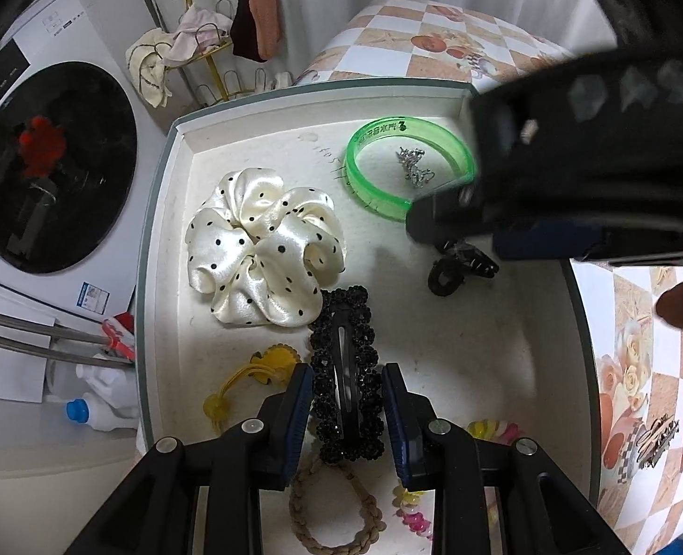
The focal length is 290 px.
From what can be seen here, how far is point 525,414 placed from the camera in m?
0.118

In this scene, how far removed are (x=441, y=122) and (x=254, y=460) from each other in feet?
0.749

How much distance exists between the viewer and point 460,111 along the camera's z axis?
0.181 meters

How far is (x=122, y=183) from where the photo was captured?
0.591 meters

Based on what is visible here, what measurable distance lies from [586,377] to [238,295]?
170mm

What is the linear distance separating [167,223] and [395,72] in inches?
9.01

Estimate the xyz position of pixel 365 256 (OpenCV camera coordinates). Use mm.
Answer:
(12, -11, 149)

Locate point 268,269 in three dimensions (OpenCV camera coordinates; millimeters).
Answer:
(-27, -3, 107)

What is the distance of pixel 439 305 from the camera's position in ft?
0.457

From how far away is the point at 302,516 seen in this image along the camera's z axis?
0.106 metres

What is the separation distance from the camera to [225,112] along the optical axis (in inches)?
6.37

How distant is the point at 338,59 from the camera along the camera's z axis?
0.745ft

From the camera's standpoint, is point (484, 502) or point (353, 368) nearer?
point (484, 502)

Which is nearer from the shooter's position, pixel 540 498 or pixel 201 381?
pixel 540 498

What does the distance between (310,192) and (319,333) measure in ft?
0.213

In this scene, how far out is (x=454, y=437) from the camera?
6.8 centimetres

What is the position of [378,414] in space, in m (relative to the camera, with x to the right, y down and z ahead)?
(0.017, 0.061, 0.119)

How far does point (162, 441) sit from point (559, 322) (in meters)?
0.177

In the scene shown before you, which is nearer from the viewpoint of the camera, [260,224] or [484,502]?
[484,502]

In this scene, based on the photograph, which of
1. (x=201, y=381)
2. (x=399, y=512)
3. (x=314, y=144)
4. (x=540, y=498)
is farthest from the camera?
(x=314, y=144)

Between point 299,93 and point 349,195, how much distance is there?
8.1 cm

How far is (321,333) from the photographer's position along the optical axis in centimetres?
12.9

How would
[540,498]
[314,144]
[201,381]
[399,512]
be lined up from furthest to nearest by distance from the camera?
[314,144] → [201,381] → [399,512] → [540,498]
